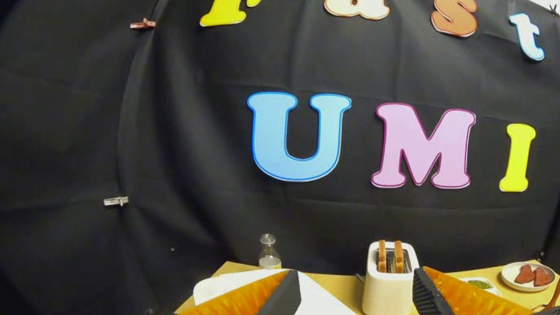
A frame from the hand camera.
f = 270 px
Report the depth value at the plate near [529, 276].
=> 43.5 cm
Work out which of point [174, 168] and point [385, 71] is closer to the camera.
=> point [385, 71]
Say which is nearer to the lens: point [508, 269] or point [550, 287].
=> point [550, 287]
Where along the depth axis is point [382, 24], counting from the camera?
=> 72.5 cm
Measure the straight-line distance from the plate near [529, 276] to point [286, 159].
=> 89.5 cm
I need to know: is point [354, 48] over 40 cm from the camera? Answer yes or no.
=> yes
If I drew a straight line from point [550, 287] to point [385, 71], how long would it be?
=> 96.7 cm
Need depth of point [286, 159] from the camera.
=> 80.3 cm
